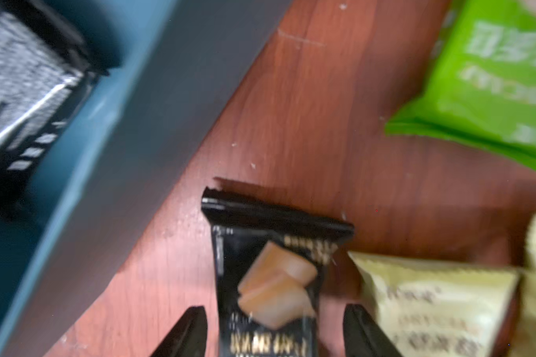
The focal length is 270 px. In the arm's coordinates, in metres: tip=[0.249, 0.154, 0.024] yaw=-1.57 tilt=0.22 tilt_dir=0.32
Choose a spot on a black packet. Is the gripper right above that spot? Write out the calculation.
Black packet: at (268, 299)
Spot straight below the gripper: (281, 324)
Gap right in the picture ≈ -0.005 m
Gap up in the picture ≈ 0.010 m
Picture right, in the arm's axes = (cos(yaw), sin(yaw)) = (cos(-1.57), sin(-1.57)) = (0.001, -1.000)
Picture up, in the arm's axes = (-sin(yaw), cos(yaw)) = (1.000, 0.001)
Move = gap right × picture right + gap up × picture up = -0.005 × (0.001, -1.000) + 0.010 × (1.000, 0.001) = (0.010, 0.005) m
Goal = tip + move = (0.249, 0.154) + (0.010, 0.005) = (0.259, 0.159) m
Length of the move = √(0.010² + 0.005²) = 0.011 m
Lined up (within 0.02 m)? 0.011 < 0.02, so yes
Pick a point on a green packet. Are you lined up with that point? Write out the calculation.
Green packet: at (525, 74)
Spot straight below the gripper: (281, 324)
Gap right in the picture ≈ 0.060 m
Gap up in the picture ≈ 0.078 m
Picture right, in the arm's axes = (cos(yaw), sin(yaw)) = (cos(-1.57), sin(-1.57)) = (0.001, -1.000)
Picture up, in the arm's axes = (-sin(yaw), cos(yaw)) = (1.000, 0.001)
Move = gap right × picture right + gap up × picture up = 0.060 × (0.001, -1.000) + 0.078 × (1.000, 0.001) = (0.078, -0.060) m
Goal = tip + move = (0.249, 0.154) + (0.078, -0.060) = (0.327, 0.094) m
Length of the move = √(0.078² + (-0.060)²) = 0.098 m
Lined up (within 0.02 m)? 0.098 ≥ 0.02, so no
